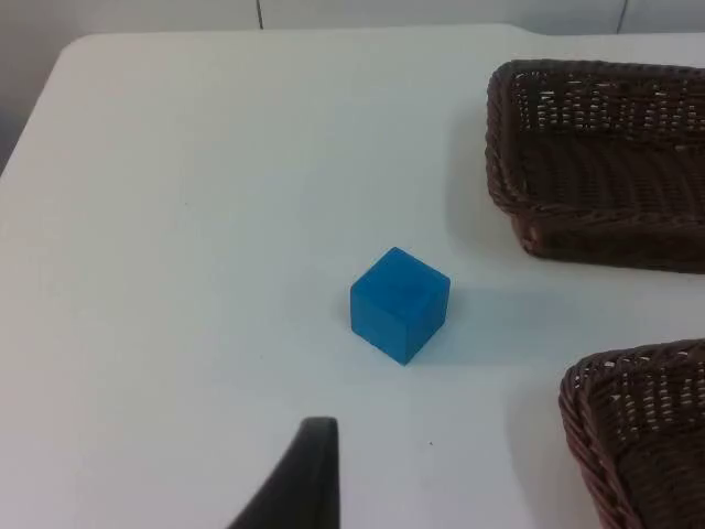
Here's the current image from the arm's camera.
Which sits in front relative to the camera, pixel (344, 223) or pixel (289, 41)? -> Should be pixel (344, 223).
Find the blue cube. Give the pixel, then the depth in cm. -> (399, 305), 44 cm
